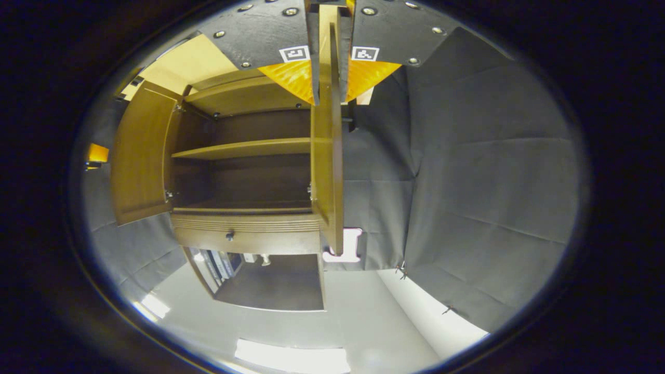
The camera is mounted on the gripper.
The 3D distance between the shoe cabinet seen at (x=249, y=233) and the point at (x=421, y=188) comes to 0.908 meters.
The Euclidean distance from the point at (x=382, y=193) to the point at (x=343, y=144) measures 0.431 meters.
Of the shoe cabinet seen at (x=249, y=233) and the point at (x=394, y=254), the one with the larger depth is the point at (x=394, y=254).
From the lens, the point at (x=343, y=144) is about 1.010 meters away.
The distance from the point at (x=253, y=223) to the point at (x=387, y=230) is 0.938 meters.
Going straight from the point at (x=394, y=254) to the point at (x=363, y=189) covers 0.667 meters.
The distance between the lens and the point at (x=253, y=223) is 0.463 meters.
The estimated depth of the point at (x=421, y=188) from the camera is 0.885 meters.
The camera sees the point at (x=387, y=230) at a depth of 1.102 meters.
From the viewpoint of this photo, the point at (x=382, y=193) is 1.037 meters away.
